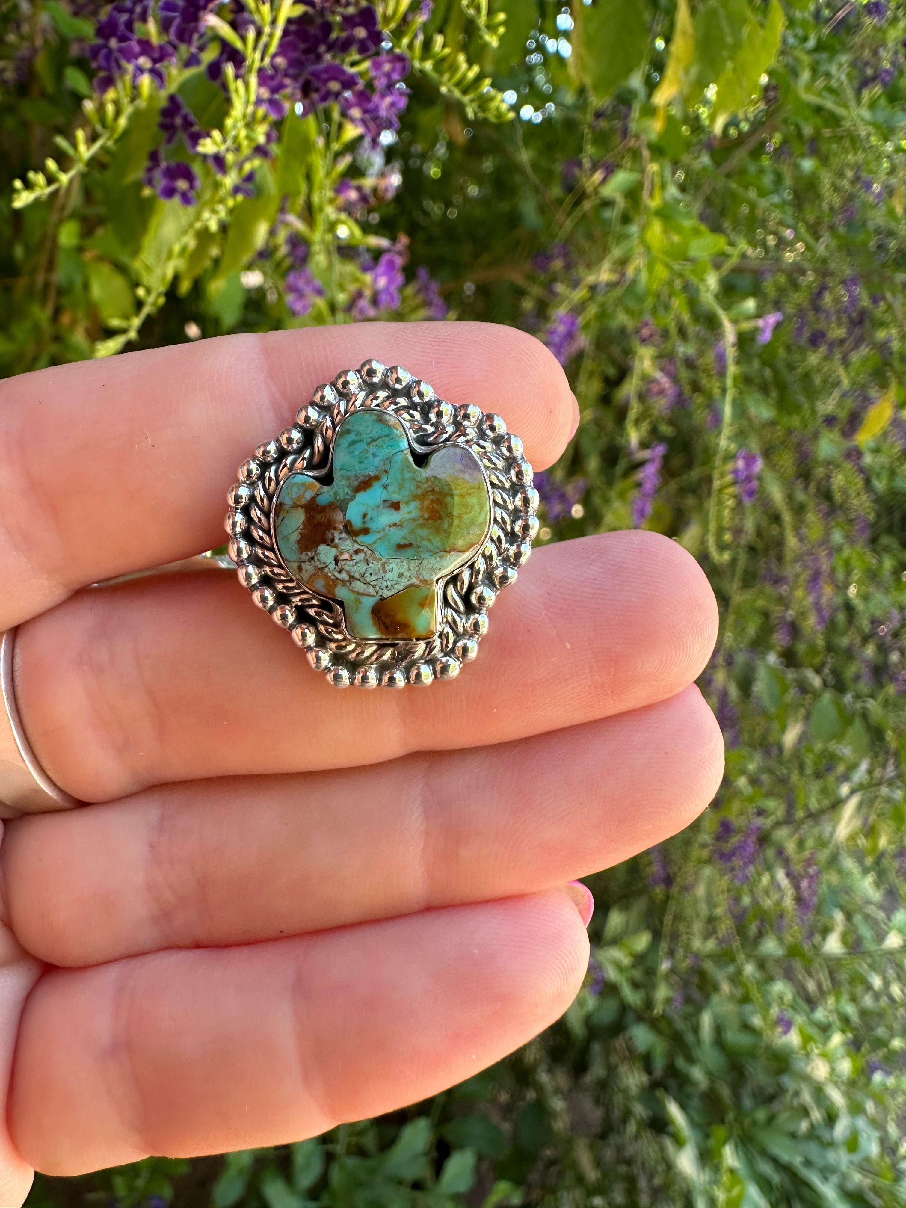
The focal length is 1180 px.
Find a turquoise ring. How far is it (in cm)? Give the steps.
Pixel: (383, 527)
Edge pixels: (347, 686), (417, 380)
Apparent size = sqrt((417 - 347)^2 + (686 - 380)^2) = 314 px
True size ≈ 2.9 cm
Depth = focal length * true size / apparent size = 1180 * 2.9 / 314 = 10.9 cm
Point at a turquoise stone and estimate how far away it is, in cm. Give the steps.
Pixel: (383, 527)
Edge pixels: (347, 628), (446, 445)
Apparent size = sqrt((446 - 347)^2 + (628 - 445)^2) = 208 px
True size ≈ 1.9 cm
Depth = focal length * true size / apparent size = 1180 * 1.9 / 208 = 10.8 cm
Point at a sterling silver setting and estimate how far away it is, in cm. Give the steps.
Pixel: (453, 590)
Edge pixels: (352, 684), (412, 374)
Apparent size = sqrt((412 - 352)^2 + (684 - 374)^2) = 316 px
True size ≈ 2.9 cm
Depth = focal length * true size / apparent size = 1180 * 2.9 / 316 = 10.8 cm
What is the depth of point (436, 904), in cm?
11.6
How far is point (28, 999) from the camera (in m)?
0.12
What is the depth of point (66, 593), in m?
0.12
